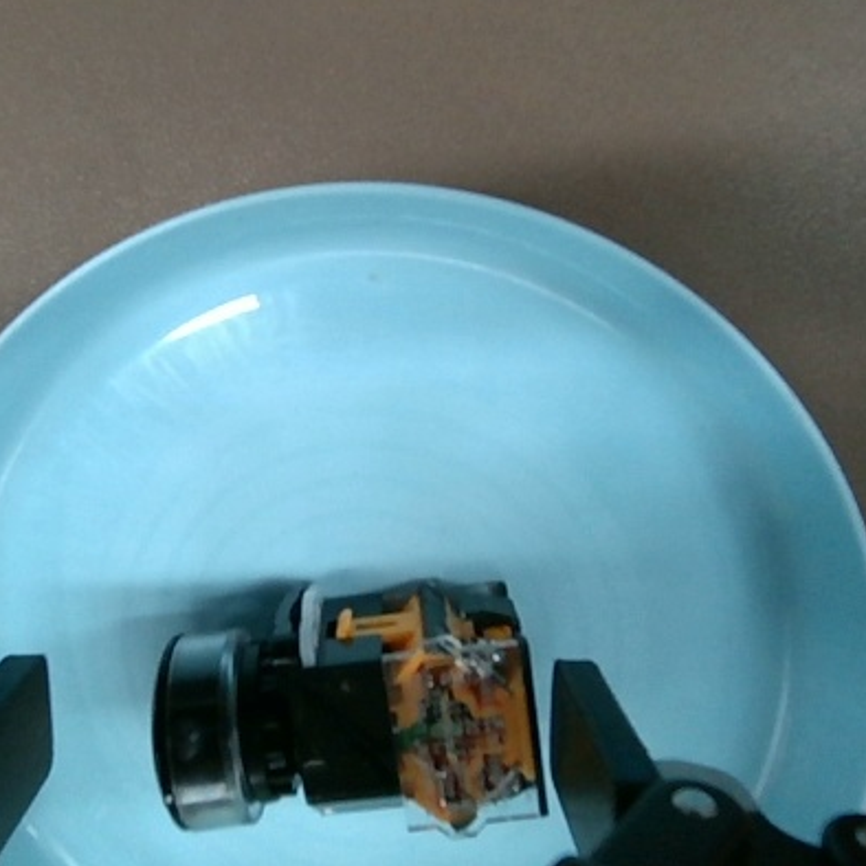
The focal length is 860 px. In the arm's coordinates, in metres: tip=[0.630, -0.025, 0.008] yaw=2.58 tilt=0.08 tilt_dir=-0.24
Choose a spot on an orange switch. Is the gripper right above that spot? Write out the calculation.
Orange switch: pixel (352, 730)
Where the gripper would land: (300, 707)
Error right in the image ≈ 0.012 m
Error up in the image ≈ 0.007 m (as if seen from straight overhead; perspective puts the point's pixel below the landing spot)
Image right, in the arm's axes = (cos(yaw), sin(yaw)) = (cos(2.58), sin(2.58)) = (-0.846, 0.533)
Image up, in the arm's axes = (-sin(yaw), cos(yaw)) = (-0.533, -0.846)
Move = error right * image right + error up * image up = 0.012 * (-0.846, 0.533) + 0.007 * (-0.533, -0.846) = (-0.014, 0.000) m
New position = tip + move = (0.630, -0.025) + (-0.014, 0.000) = (0.616, -0.025) m
Length of the move = sqrt((-0.014)^2 + 0.000^2) = 0.014 m
Lined up (within 0.02 m)? 0.014 < 0.02, so yes
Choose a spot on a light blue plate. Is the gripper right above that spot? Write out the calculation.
Light blue plate: pixel (394, 398)
Where the gripper would land: (300, 707)
Error right in the image ≈ 0.019 m
Error up in the image ≈ 0.059 m
Image right, in the arm's axes = (cos(yaw), sin(yaw)) = (cos(2.58), sin(2.58)) = (-0.846, 0.533)
Image up, in the arm's axes = (-sin(yaw), cos(yaw)) = (-0.533, -0.846)
Move = error right * image right + error up * image up = 0.019 * (-0.846, 0.533) + 0.059 * (-0.533, -0.846) = (-0.048, -0.040) m
New position = tip + move = (0.630, -0.025) + (-0.048, -0.040) = (0.582, -0.065) m
Length of the move = sqrt((-0.048)^2 + (-0.040)^2) = 0.062 m
Lined up (within 0.02 m)? 0.062 >= 0.02, so no
